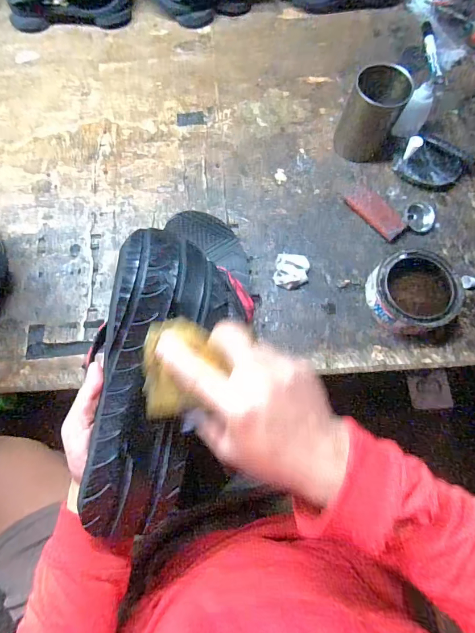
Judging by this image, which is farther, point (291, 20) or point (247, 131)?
point (291, 20)

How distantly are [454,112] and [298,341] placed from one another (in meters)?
0.49

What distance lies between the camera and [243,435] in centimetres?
27.6

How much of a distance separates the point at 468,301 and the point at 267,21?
60.6 cm

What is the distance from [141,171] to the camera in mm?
576

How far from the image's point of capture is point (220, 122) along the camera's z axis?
24.09 inches

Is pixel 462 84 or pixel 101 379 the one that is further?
pixel 462 84

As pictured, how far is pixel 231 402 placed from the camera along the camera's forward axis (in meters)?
0.28

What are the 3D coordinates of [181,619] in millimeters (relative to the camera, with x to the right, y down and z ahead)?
(-50, 260, 331)

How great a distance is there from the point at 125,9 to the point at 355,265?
632 mm

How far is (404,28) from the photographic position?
69.5cm

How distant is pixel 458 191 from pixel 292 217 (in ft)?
0.84

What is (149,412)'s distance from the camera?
0.31 m

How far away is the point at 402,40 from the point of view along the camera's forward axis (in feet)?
2.26

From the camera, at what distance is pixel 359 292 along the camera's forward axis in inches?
21.06

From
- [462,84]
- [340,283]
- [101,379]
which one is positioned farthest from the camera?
[462,84]

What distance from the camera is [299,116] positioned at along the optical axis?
0.62 metres

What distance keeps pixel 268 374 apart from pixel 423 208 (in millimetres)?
439

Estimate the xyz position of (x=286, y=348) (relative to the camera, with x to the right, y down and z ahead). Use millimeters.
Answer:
(62, 41, 506)

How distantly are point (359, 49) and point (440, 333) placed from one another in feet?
1.77

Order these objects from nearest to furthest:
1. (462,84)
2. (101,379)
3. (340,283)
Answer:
(101,379)
(340,283)
(462,84)

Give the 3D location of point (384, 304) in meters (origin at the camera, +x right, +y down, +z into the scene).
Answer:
(0.186, -0.016, 0.495)

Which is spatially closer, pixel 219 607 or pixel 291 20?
pixel 219 607
